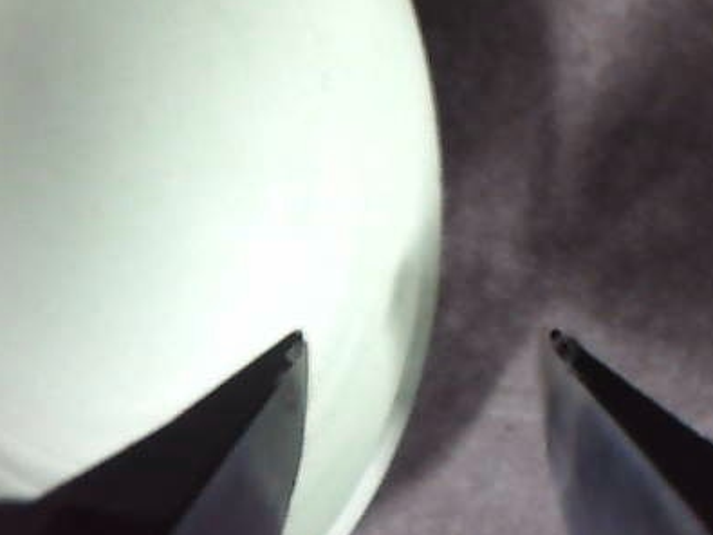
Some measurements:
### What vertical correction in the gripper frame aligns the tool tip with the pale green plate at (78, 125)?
2.2cm up

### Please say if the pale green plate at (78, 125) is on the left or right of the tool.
left

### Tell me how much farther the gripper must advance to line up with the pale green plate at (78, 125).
about 5.7cm

